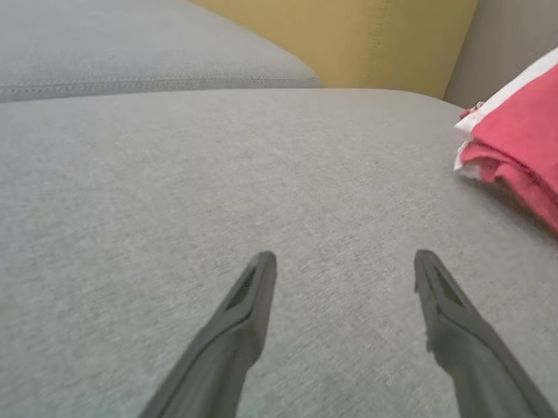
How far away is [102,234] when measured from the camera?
16.4 centimetres

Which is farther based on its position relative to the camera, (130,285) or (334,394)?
(130,285)

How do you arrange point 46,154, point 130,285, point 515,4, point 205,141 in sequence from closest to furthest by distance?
1. point 130,285
2. point 46,154
3. point 205,141
4. point 515,4

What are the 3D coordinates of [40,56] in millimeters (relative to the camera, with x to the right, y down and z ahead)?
(-282, -182, 476)

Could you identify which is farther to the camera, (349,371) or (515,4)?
(515,4)

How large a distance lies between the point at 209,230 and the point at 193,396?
11.2 cm

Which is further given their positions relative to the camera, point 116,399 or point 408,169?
point 408,169

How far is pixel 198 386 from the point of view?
0.066 meters

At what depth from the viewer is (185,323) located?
132 millimetres

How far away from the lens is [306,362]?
0.409ft

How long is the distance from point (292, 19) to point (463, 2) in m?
0.354

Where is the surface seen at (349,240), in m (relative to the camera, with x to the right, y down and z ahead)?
(0.037, 0.017, 0.180)

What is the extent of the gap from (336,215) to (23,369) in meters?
0.144

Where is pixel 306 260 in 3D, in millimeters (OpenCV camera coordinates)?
(13, 24, 164)

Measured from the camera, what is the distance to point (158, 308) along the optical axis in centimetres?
13.6

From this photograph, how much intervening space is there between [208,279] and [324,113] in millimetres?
240

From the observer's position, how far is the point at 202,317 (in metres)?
0.135

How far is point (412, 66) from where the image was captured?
698 mm

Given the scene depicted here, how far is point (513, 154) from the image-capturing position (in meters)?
0.208

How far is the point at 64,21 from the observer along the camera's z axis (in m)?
0.567

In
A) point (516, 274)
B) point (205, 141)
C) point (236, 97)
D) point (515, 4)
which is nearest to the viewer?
point (516, 274)

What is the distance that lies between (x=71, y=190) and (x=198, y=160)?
0.221ft

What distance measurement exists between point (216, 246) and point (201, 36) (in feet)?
1.865
